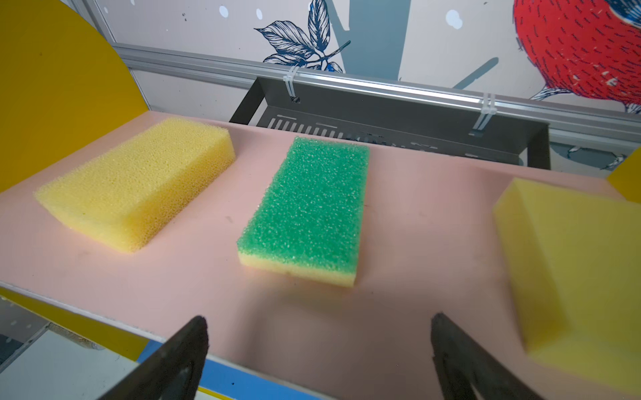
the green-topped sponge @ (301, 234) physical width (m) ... 0.06
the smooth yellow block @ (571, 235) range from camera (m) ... 0.12
